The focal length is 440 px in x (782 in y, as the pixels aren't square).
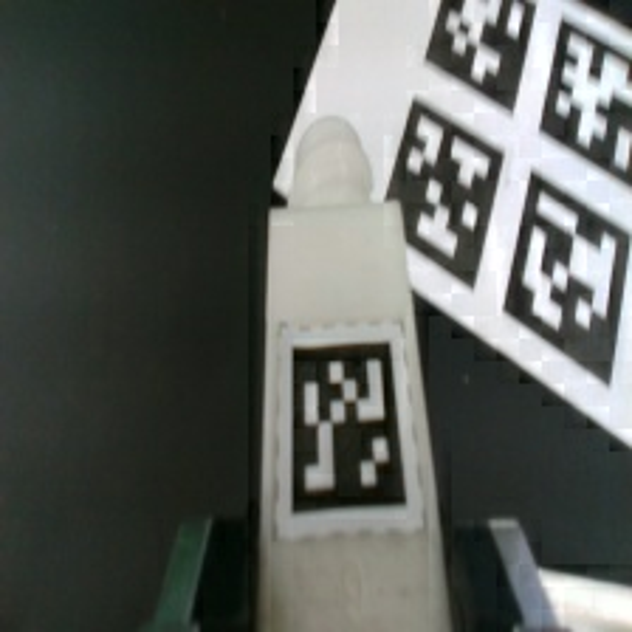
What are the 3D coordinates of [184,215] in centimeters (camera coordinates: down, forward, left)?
(-2.6, 22.0, 6.7)

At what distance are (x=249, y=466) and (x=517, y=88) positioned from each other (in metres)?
0.176

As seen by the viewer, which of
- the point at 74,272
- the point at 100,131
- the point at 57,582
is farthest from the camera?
the point at 100,131

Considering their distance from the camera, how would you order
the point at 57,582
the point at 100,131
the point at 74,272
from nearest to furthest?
the point at 57,582
the point at 74,272
the point at 100,131

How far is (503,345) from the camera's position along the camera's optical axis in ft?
0.657

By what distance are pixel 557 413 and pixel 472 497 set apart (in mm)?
44

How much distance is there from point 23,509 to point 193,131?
124 mm

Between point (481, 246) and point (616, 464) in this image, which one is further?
point (481, 246)

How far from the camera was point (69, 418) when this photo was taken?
19.5 cm

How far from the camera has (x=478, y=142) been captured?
0.749 feet

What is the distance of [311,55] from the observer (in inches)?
9.63

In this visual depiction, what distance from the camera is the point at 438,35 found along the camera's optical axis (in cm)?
24.7

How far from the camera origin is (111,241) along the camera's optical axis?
216mm

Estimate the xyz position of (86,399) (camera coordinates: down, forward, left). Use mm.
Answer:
(22, 197, 103)

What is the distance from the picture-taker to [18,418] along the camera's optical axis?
0.195m

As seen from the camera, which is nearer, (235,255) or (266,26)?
(235,255)

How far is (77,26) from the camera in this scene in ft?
0.826

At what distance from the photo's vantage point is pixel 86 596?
17.7cm

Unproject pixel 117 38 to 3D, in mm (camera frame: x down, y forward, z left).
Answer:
(-86, 249, 113)

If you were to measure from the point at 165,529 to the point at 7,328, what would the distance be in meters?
0.095

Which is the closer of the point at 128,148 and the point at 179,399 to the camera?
the point at 179,399

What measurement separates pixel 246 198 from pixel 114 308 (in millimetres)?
68

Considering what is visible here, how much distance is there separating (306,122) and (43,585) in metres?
0.165
